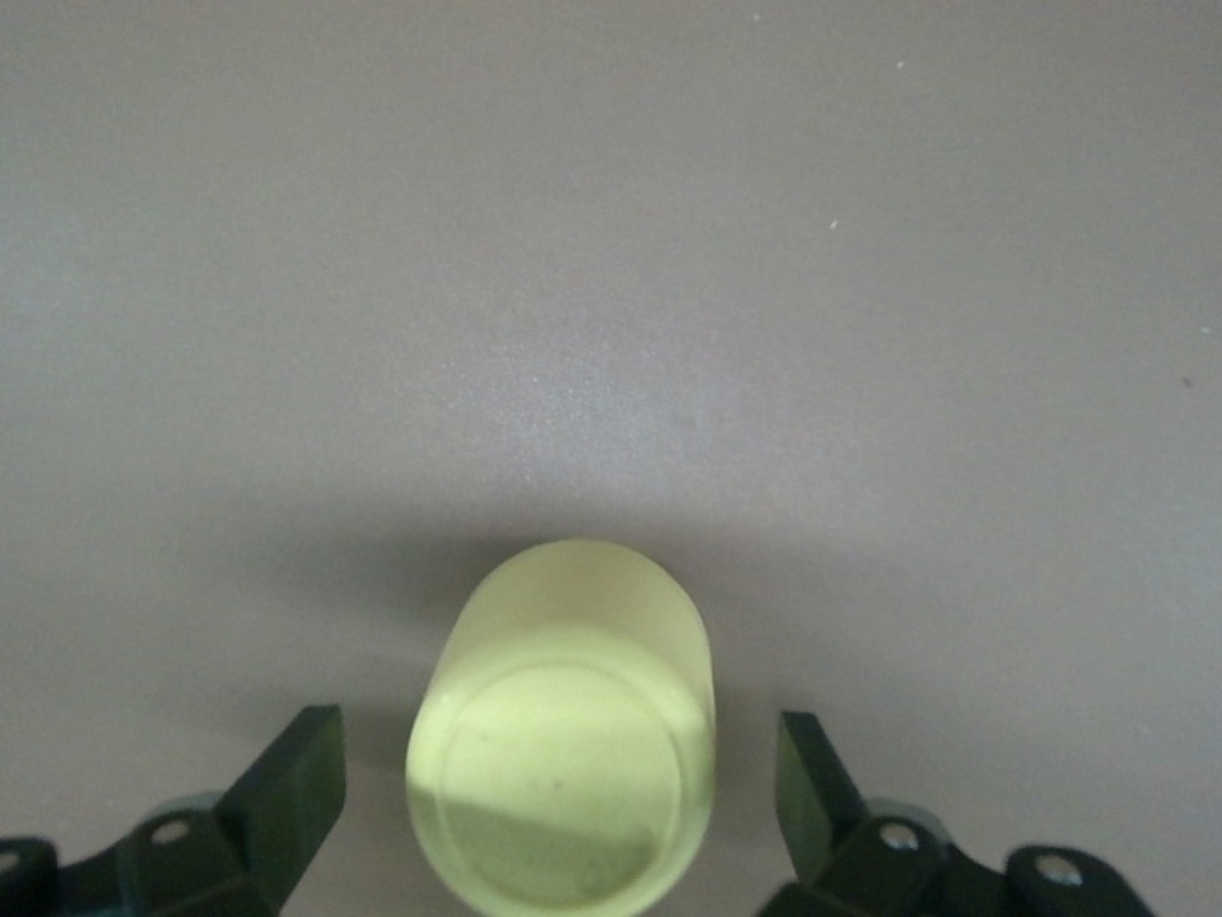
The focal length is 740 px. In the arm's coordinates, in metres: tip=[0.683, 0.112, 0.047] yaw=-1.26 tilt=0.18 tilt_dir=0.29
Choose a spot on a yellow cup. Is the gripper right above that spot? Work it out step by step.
Yellow cup: pixel (575, 725)
Going straight down, the gripper lands at: (567, 730)
Offset right in the image ≈ 0.004 m
Offset up in the image ≈ 0.011 m
Image right, in the arm's axes = (cos(yaw), sin(yaw)) = (cos(-1.26), sin(-1.26)) = (0.306, -0.952)
Image up, in the arm's axes = (-sin(yaw), cos(yaw)) = (0.952, 0.306)
Move = offset right * image right + offset up * image up = 0.004 * (0.306, -0.952) + 0.011 * (0.952, 0.306) = (0.012, 0.000) m
Target = tip + move = (0.683, 0.112) + (0.012, 0.000) = (0.695, 0.112) m
Length of the move = sqrt(0.012^2 + 0.000^2) = 0.012 m
Lined up (within 0.02 m)? 0.012 < 0.02, so yes
